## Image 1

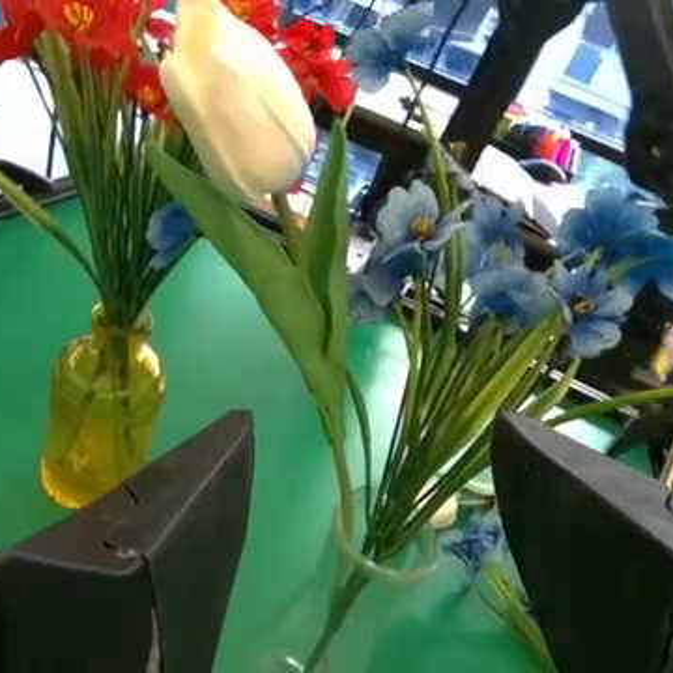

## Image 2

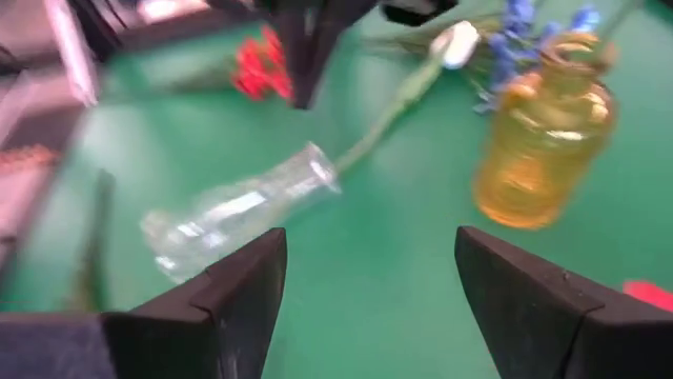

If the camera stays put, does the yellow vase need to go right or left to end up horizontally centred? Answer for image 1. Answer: right
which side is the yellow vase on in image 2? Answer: right
